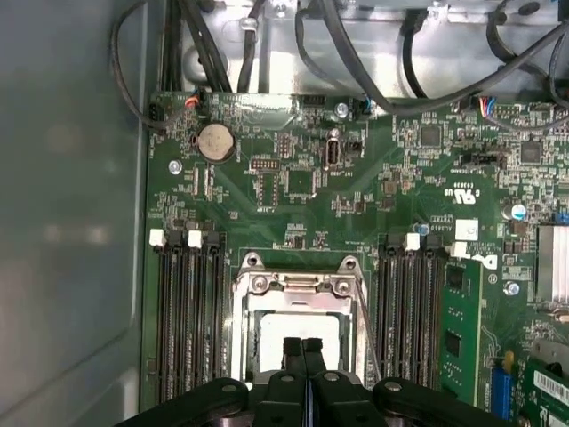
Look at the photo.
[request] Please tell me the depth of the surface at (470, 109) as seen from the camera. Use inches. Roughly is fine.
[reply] Roughly 8in
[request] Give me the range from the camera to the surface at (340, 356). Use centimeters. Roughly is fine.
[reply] Roughly 19cm
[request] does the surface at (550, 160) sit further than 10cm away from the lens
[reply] Yes
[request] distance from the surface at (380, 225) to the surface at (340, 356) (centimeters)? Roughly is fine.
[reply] Roughly 8cm
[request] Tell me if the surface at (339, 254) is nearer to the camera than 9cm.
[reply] No
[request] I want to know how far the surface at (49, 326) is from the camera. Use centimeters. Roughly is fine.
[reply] Roughly 13cm
